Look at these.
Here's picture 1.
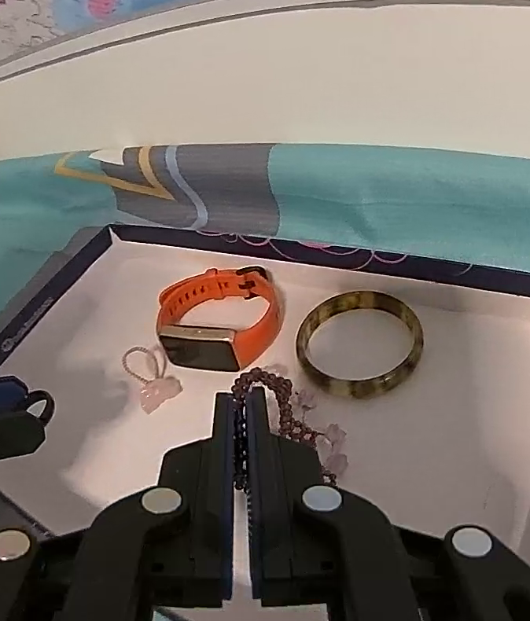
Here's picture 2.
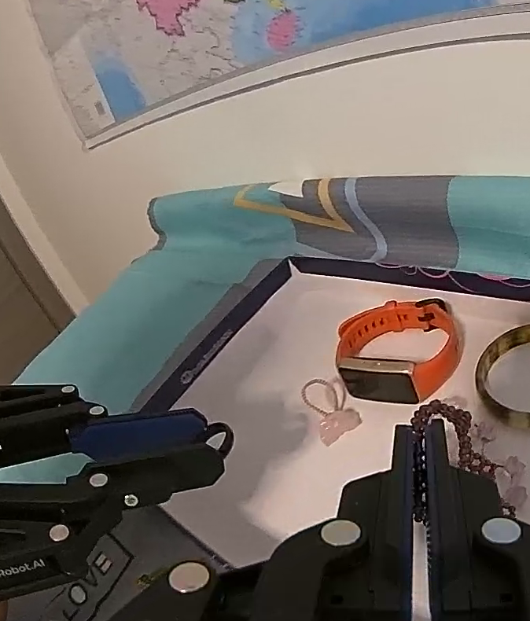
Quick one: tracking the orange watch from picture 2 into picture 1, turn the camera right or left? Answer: left
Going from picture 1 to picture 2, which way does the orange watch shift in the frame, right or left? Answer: right
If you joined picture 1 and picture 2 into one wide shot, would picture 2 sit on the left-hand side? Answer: yes
